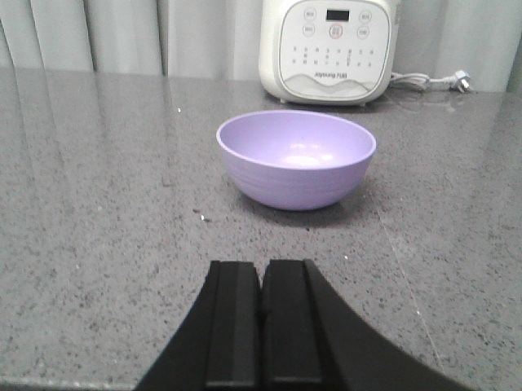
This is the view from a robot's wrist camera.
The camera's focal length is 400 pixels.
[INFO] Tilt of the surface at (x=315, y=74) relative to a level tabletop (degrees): 89
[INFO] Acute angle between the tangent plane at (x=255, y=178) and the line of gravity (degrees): 16
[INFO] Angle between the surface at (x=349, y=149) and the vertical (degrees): 28
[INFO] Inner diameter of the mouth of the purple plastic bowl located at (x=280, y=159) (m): 0.13
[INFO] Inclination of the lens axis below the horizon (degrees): 29
